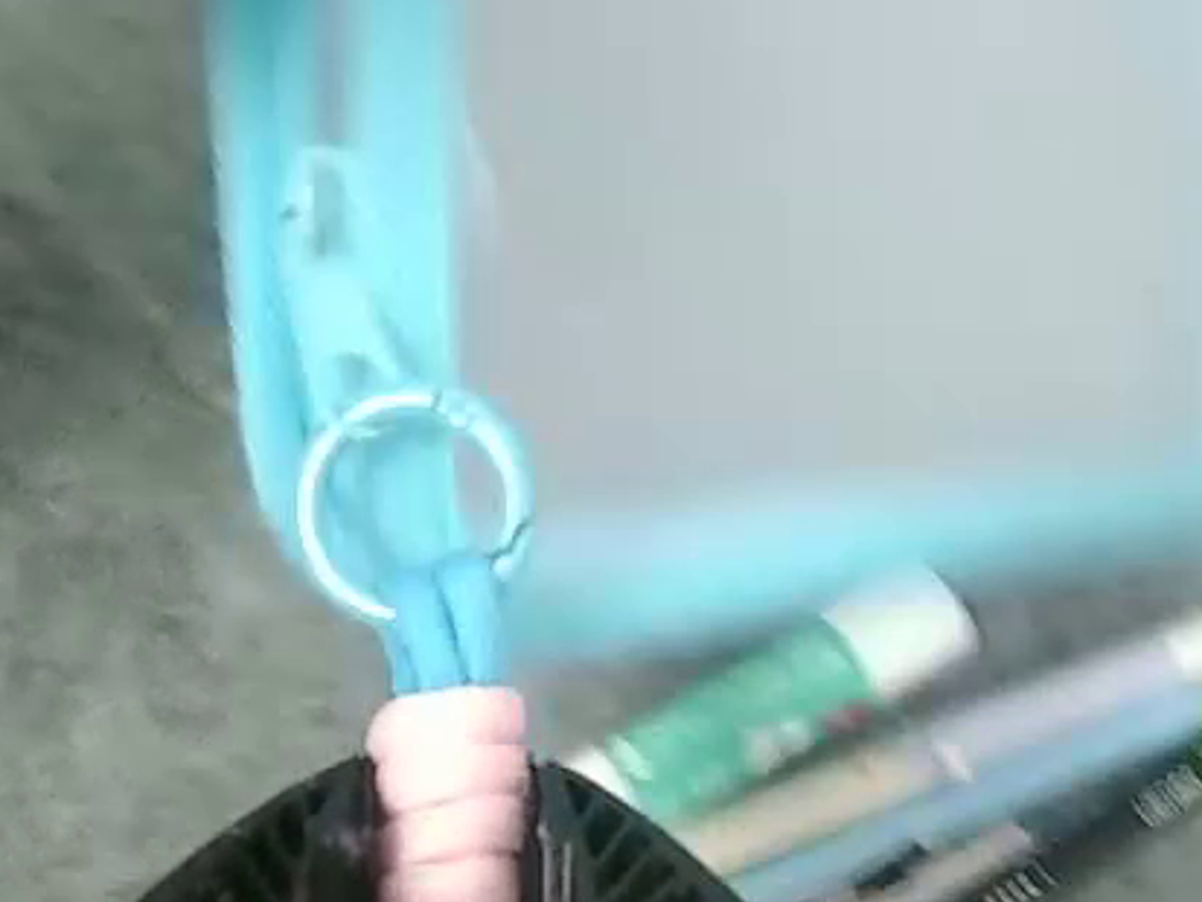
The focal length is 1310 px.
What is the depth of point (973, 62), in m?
0.258
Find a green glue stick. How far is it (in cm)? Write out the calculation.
Position in the image: (883, 641)
Edge pixels: (750, 657), (806, 752)
Span in pixels = sqrt((806 - 750)^2 + (752 - 657)^2) = 110 px
Physical span: about 2.0 cm
Depth = focal length * physical span / span in pixels = 1310 * 2.0 / 110 = 23.8 cm
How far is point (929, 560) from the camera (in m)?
0.258
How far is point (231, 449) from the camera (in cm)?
23.7
